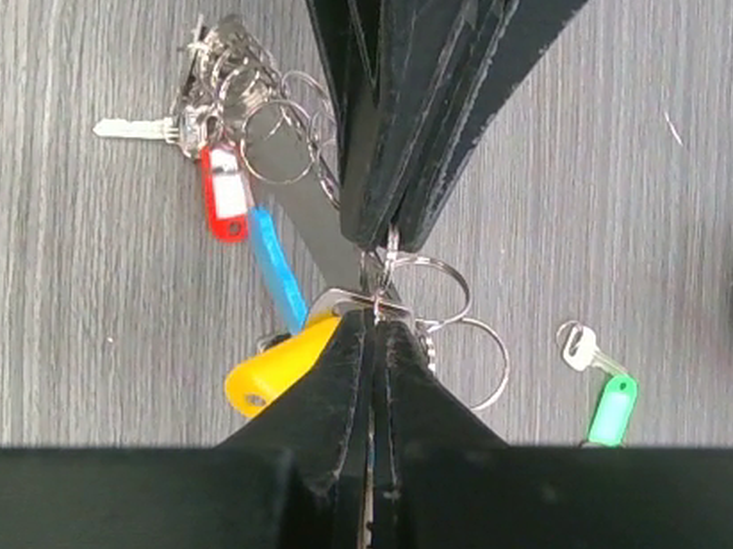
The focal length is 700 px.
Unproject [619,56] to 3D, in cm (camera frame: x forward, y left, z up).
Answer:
(39.5, -14.7, 12.7)

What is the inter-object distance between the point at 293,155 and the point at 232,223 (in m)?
0.040

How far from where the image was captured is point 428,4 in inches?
4.37

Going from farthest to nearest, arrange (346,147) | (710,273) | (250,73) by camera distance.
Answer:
(710,273) > (250,73) > (346,147)

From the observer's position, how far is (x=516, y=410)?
1.239 feet

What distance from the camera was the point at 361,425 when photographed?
88mm

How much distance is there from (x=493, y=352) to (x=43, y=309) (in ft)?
0.709

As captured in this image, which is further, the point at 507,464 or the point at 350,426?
the point at 350,426

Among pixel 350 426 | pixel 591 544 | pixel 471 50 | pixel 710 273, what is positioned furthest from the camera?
pixel 710 273

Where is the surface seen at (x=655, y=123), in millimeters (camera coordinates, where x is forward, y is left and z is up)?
(410, -173, 90)

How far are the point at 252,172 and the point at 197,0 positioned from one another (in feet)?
0.249

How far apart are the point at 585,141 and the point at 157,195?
0.771 feet

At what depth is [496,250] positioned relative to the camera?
366 mm

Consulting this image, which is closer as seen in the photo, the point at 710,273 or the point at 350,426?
the point at 350,426

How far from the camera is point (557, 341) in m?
0.387

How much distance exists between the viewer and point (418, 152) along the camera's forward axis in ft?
0.446

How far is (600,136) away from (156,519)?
39.7 cm

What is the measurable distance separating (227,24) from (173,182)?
0.072 metres

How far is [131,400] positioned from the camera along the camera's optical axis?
29.3 centimetres

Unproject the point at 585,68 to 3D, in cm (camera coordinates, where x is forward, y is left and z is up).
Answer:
(38.4, -12.3, 11.6)

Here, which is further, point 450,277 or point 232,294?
point 450,277

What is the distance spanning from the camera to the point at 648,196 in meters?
0.411

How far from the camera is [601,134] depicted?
392 millimetres
